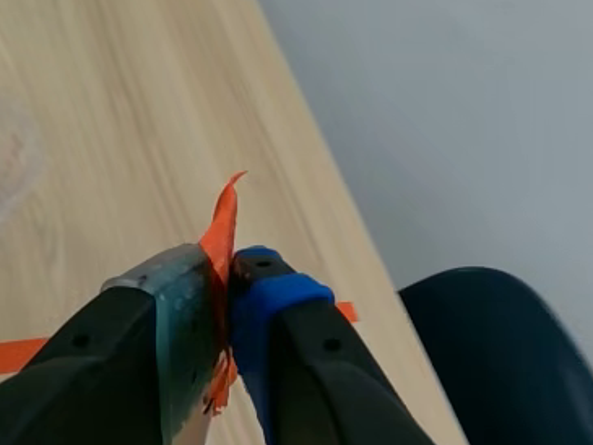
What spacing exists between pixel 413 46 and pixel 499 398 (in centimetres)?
57.8

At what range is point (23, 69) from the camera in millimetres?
509

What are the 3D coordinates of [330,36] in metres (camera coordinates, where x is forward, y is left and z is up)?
(0.980, -0.051, 0.281)

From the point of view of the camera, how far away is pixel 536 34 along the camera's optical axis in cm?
92.9

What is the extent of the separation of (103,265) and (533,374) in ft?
1.293

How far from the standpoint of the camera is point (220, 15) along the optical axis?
704mm

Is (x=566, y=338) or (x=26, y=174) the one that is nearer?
(x=26, y=174)

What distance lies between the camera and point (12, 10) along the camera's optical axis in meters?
0.537

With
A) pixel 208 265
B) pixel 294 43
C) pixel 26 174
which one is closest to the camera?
pixel 208 265

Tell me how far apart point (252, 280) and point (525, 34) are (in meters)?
0.931

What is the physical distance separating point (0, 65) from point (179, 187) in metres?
0.167

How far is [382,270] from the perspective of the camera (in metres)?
0.616

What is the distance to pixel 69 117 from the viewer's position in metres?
0.506

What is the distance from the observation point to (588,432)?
562 mm

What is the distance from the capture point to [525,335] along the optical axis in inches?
23.16

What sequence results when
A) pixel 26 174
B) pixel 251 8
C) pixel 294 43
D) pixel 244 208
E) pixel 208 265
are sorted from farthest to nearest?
1. pixel 294 43
2. pixel 251 8
3. pixel 244 208
4. pixel 26 174
5. pixel 208 265

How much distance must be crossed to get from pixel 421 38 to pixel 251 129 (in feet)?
1.462

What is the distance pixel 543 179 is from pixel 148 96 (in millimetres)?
763

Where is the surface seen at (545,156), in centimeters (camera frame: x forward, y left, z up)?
(106.4, -41.1, 10.8)

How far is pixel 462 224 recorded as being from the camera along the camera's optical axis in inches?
46.99

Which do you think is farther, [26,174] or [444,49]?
[444,49]

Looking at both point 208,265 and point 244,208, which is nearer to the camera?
point 208,265

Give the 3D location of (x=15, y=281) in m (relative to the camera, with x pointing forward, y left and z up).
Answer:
(0.404, 0.181, -0.038)
